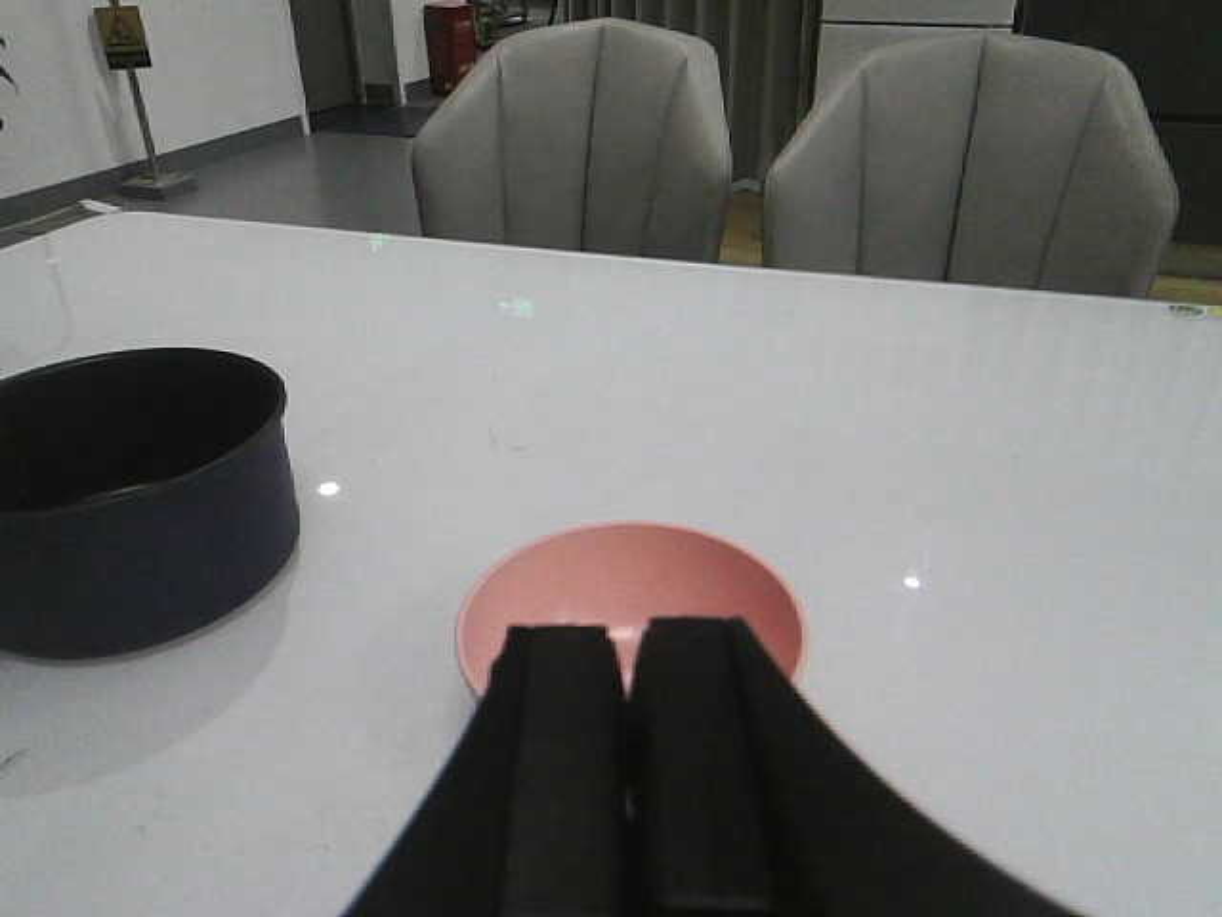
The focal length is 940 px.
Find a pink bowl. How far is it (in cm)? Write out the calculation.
Pixel: (613, 574)
Edges: (461, 613), (792, 594)
Size in the image = sqrt((792 - 461)^2 + (613 - 594)^2) = 332 px
Physical size: about 13.9 cm
Depth = focal length * physical size / size in the image = 940 * 13.9 / 332 = 39.4 cm
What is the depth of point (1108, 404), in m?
0.65
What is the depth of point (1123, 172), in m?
1.10
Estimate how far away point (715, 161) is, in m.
1.25
